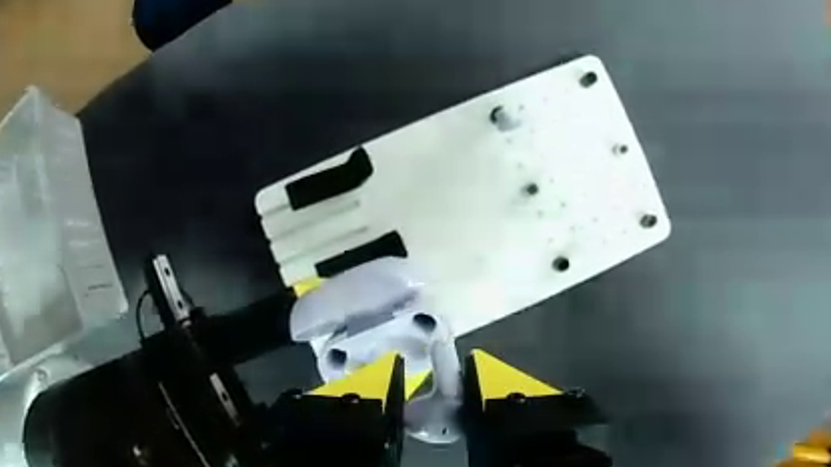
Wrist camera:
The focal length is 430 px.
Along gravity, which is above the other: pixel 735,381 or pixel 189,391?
pixel 189,391
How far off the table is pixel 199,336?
roughly 17.0 centimetres
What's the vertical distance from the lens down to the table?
roughly 32.0 centimetres
